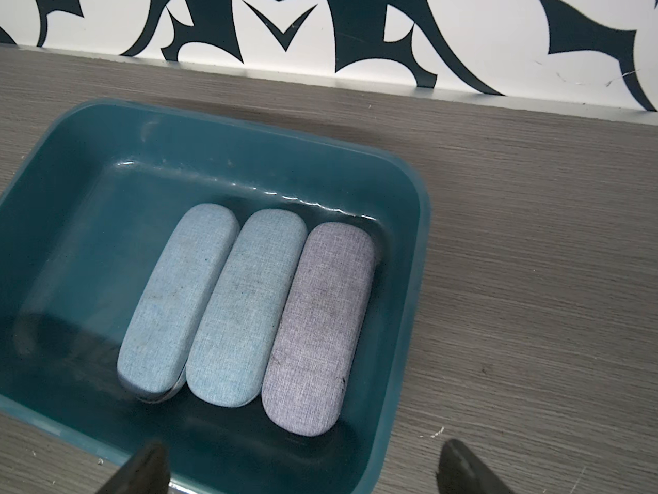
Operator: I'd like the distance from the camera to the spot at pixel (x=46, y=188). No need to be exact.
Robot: 30 centimetres or so.
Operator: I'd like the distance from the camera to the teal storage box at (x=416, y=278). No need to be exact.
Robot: 24 centimetres or so.
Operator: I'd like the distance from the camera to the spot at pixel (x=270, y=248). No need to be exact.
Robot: 28 centimetres or so.
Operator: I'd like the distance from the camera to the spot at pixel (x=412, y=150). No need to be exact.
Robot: 37 centimetres or so.
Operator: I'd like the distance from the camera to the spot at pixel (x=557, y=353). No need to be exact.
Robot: 28 centimetres or so.
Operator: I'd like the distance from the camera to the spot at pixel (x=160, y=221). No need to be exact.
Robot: 34 centimetres or so.
